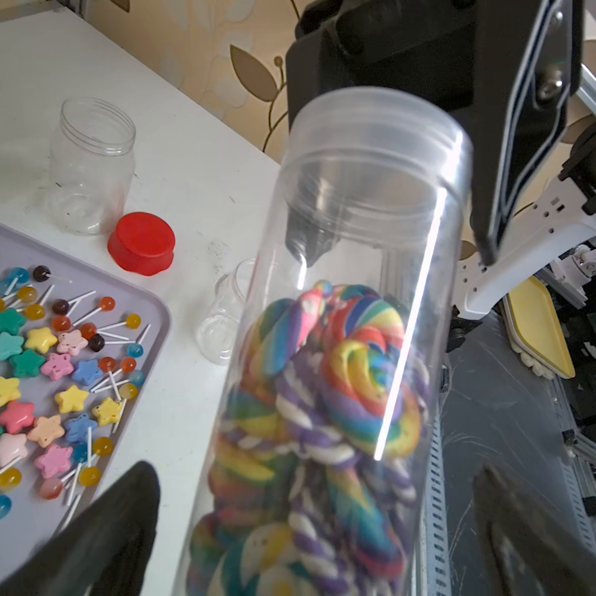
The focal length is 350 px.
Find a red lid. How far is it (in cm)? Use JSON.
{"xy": [143, 241], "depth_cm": 40.7}
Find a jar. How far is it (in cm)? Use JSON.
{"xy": [91, 163], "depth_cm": 33.3}
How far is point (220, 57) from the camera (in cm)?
66.6
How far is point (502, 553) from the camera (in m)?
0.081
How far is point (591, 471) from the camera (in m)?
0.740
